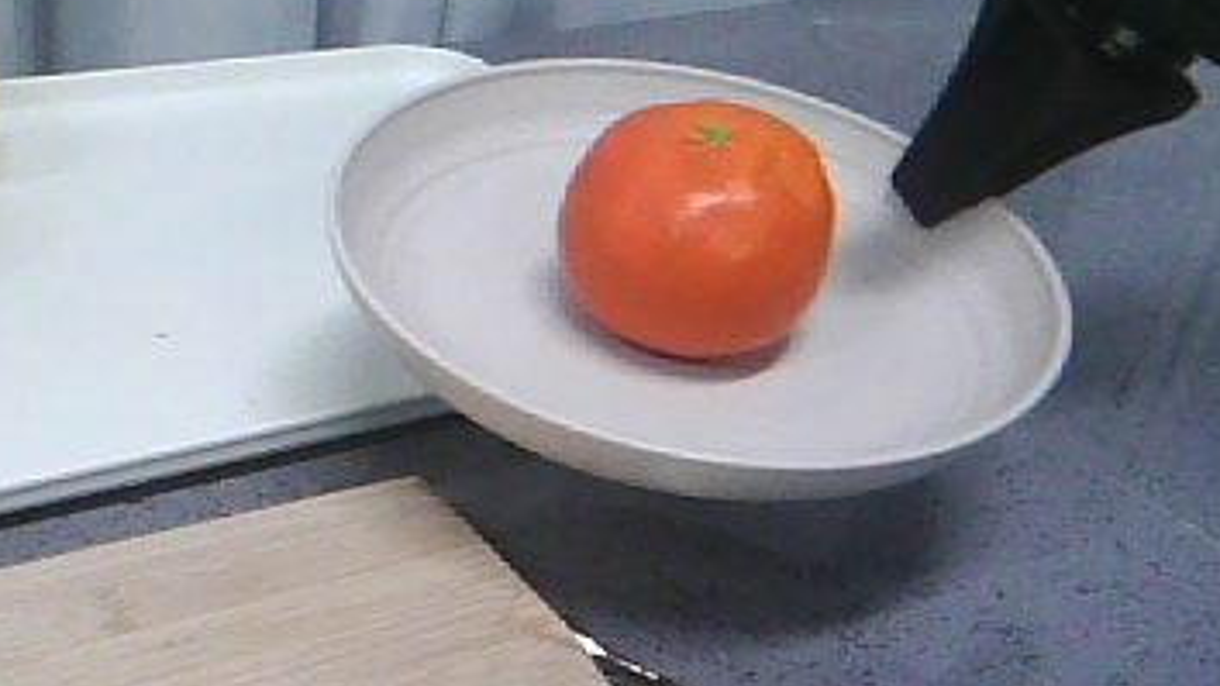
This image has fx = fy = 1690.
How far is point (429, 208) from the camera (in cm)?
48.2
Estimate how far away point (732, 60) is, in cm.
80.6
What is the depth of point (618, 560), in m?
0.461
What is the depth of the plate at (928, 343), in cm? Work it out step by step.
True size ≈ 19.1 cm
Edge pixels: (333, 214), (1065, 352)
Size in pixels = √((1065 − 333)² + (352 − 214)²) = 745 px
Distance = focal length × true size ÷ size in pixels = 1690 × 19.1 ÷ 745 = 43.3 cm
